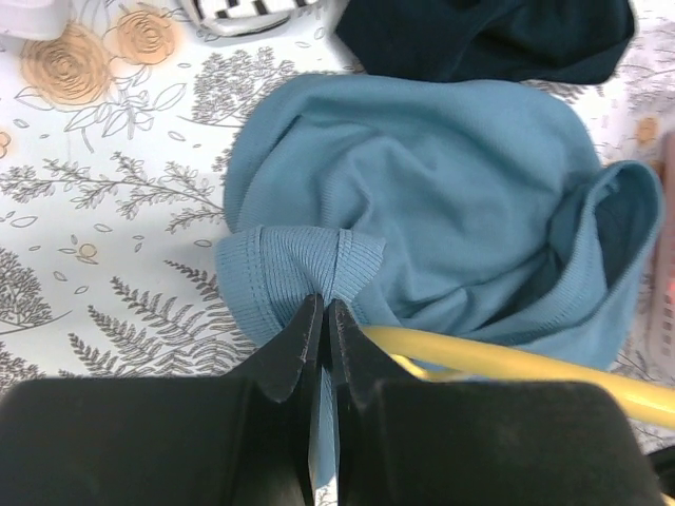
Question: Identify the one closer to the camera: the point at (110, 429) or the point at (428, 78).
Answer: point at (110, 429)

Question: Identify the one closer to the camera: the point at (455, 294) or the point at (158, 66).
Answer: point at (158, 66)

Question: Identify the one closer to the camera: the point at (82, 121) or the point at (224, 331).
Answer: point at (82, 121)

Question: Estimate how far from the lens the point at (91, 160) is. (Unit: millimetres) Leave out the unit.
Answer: 212

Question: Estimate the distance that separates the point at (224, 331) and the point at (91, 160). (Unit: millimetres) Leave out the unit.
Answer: 116

